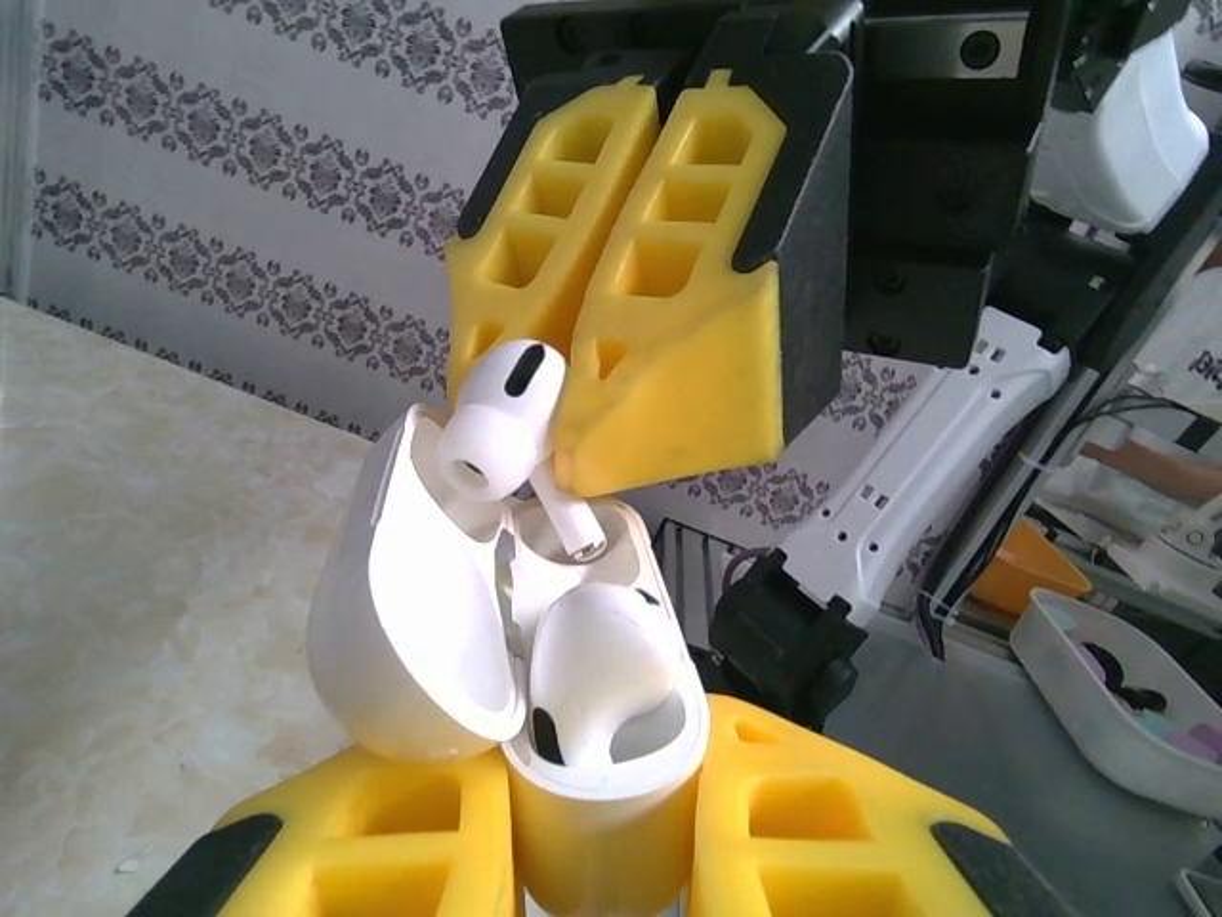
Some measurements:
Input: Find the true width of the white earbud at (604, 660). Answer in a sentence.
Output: The white earbud at (604, 660) measures 0.014 meters across.
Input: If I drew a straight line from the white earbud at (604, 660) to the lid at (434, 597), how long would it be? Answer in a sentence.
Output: The white earbud at (604, 660) and the lid at (434, 597) are 0.017 meters apart.
